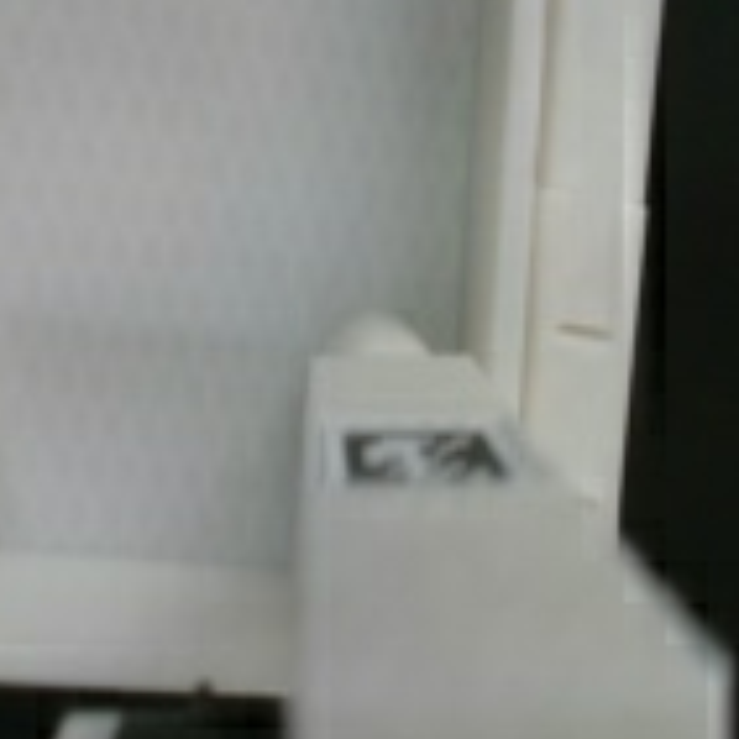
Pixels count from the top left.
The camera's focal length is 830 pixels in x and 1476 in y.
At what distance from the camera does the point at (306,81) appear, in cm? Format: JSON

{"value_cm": 18.0}

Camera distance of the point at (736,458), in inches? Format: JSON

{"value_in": 8.1}

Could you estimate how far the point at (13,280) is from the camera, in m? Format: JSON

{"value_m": 0.177}

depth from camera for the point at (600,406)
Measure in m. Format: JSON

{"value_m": 0.167}

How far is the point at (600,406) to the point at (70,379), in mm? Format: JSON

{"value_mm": 113}

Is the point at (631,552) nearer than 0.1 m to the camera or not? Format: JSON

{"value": false}

